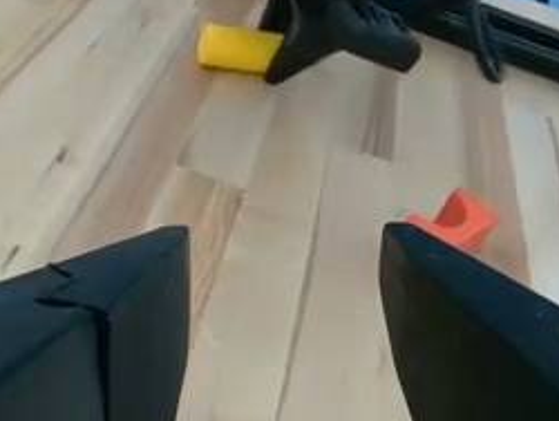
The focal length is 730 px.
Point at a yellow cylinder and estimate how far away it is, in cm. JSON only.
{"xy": [235, 48], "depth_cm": 51.5}
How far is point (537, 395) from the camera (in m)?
0.063
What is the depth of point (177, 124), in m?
0.456
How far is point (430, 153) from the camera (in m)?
0.508
